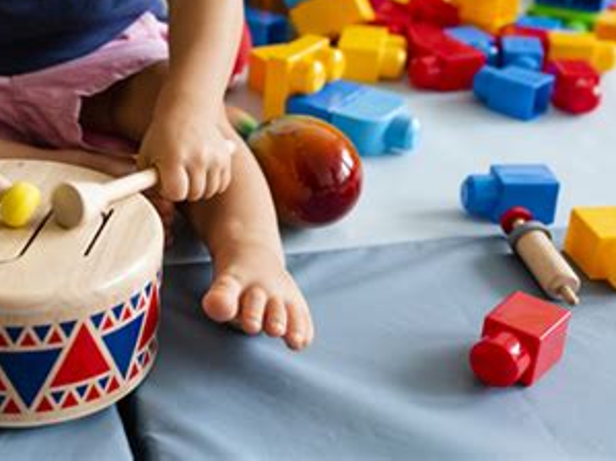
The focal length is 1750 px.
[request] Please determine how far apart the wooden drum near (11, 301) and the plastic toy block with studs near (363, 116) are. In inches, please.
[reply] 16.2 inches
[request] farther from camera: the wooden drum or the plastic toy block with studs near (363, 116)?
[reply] The plastic toy block with studs
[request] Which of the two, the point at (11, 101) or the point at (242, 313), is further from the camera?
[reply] The point at (11, 101)
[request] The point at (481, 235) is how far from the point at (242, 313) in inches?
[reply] 8.5 inches
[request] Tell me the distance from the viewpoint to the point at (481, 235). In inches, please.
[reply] 43.5 inches
